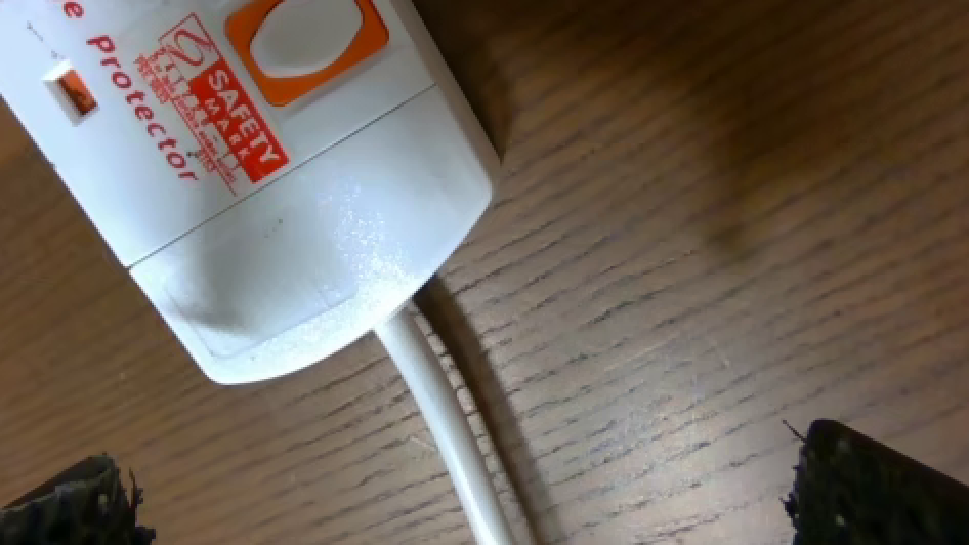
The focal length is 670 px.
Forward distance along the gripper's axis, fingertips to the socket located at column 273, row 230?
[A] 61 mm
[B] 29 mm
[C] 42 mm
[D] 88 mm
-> [B] 29 mm
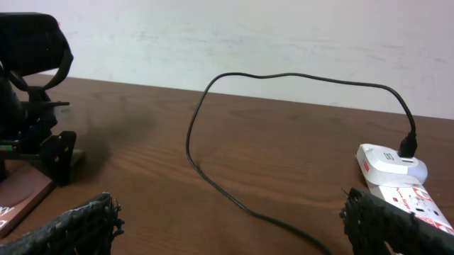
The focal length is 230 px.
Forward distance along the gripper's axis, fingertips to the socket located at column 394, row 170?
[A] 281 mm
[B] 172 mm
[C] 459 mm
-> [B] 172 mm
